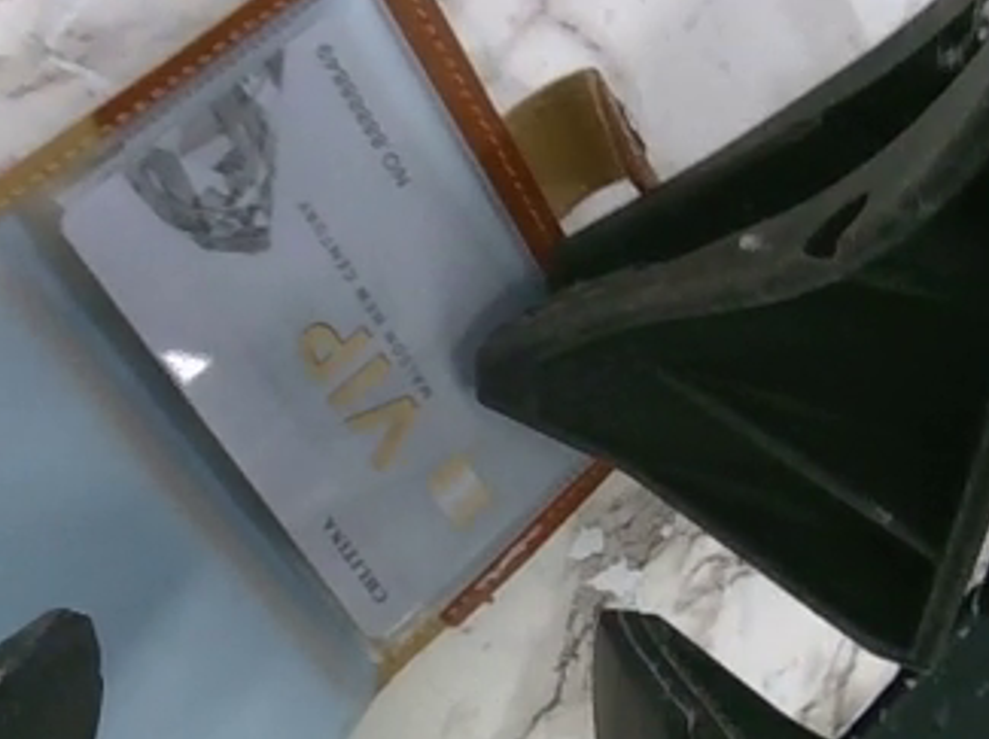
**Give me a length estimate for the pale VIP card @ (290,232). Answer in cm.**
8.7 cm

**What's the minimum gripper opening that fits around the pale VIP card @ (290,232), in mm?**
58 mm

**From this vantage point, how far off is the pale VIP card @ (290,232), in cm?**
19.7 cm

